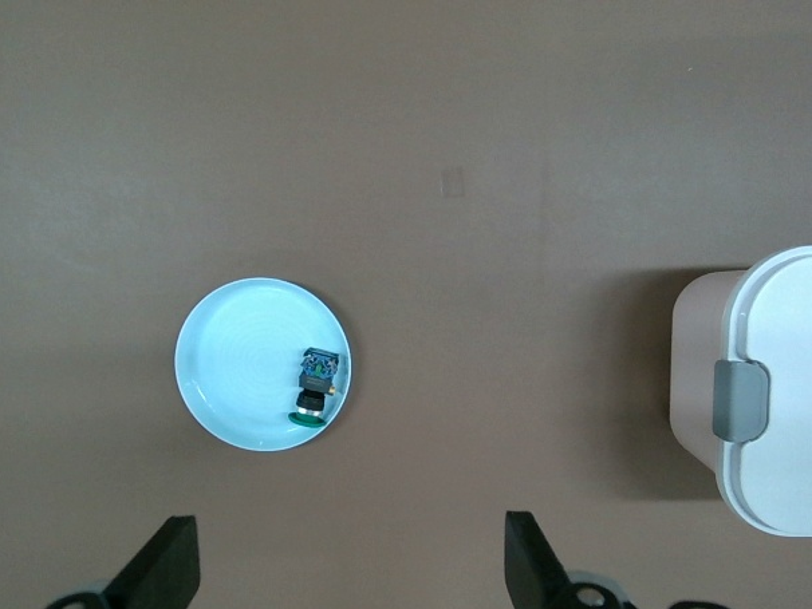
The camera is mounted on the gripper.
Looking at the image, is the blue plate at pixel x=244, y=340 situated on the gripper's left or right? Left
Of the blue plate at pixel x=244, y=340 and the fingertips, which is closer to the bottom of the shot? The fingertips
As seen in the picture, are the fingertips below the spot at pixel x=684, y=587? No
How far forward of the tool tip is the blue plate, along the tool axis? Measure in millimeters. ~394 millimeters
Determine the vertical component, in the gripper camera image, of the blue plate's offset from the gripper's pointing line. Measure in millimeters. Up by 13 millimeters
